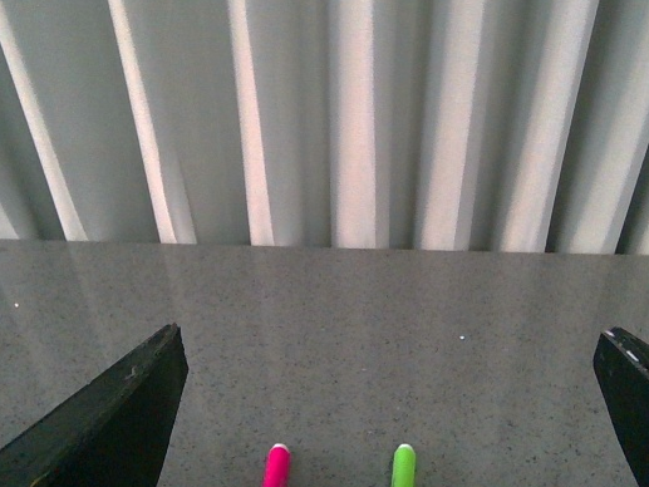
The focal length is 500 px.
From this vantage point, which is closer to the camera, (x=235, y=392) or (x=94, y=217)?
(x=235, y=392)

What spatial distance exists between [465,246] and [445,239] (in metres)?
0.033

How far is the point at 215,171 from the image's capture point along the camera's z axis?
2.153 ft

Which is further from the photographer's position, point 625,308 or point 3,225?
point 3,225

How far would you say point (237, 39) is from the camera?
52.5 centimetres

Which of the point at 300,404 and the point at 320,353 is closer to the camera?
the point at 300,404

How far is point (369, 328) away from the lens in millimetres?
527

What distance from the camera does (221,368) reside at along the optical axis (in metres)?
0.483

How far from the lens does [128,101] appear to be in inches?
24.09

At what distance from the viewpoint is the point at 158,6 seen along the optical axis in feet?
1.750

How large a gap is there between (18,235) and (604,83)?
788 mm

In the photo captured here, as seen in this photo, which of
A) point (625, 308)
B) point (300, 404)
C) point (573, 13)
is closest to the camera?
point (300, 404)

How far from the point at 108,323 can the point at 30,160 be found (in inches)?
11.14

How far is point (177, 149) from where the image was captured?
624 mm

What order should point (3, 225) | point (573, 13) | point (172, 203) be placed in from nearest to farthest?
point (573, 13) → point (172, 203) → point (3, 225)

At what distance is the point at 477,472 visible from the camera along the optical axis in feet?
1.234

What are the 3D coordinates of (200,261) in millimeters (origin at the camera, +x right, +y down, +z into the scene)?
(-160, 23, 650)

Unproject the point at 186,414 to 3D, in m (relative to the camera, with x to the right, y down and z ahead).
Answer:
(-0.118, 0.147, 0.436)

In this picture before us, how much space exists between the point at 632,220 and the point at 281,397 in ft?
1.666

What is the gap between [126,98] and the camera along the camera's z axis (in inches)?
24.05

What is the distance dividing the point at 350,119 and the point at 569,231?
0.326 metres

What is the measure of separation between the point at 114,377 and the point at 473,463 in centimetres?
36.6

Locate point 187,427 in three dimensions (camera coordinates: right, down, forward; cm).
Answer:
(-11.4, 15.4, 42.4)
